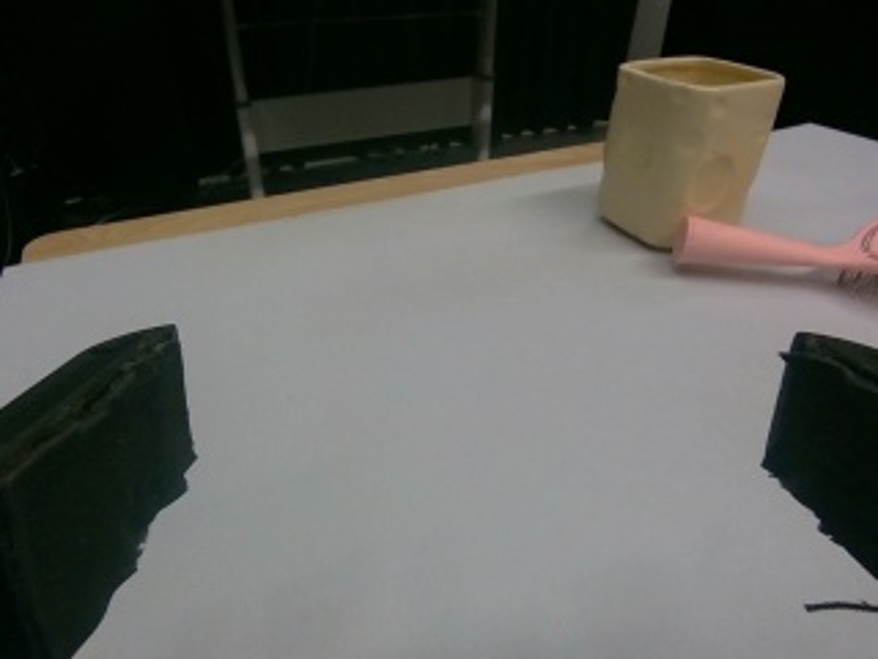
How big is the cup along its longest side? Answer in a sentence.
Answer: Along its longest axis, the cup measures 142 mm.
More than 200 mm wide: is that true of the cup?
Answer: no
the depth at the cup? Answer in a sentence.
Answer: As far as I can tell, the cup is 355 mm from the camera.
